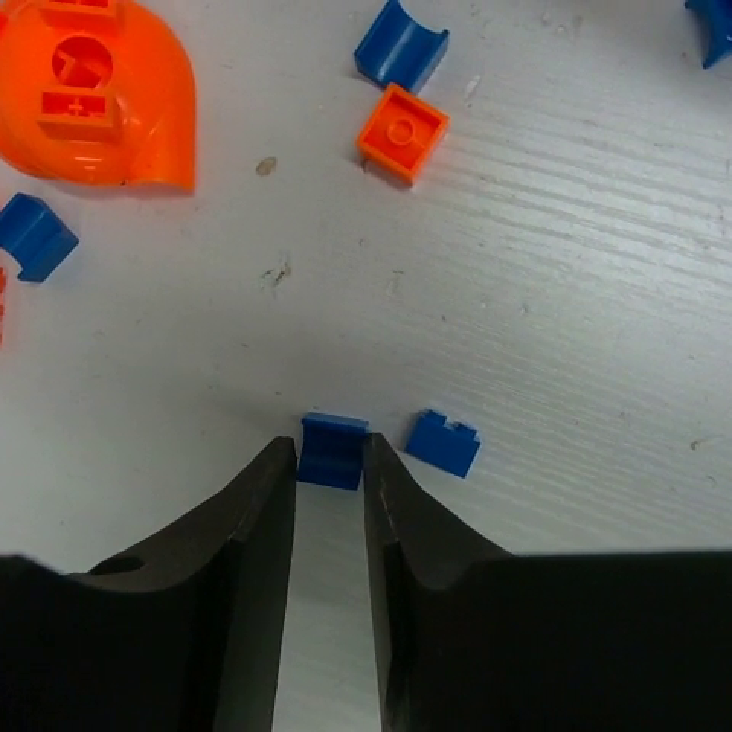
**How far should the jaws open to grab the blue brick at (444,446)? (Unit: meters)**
0.011 m

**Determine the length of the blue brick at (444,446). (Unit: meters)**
0.016 m

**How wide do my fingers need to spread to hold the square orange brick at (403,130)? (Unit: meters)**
0.016 m

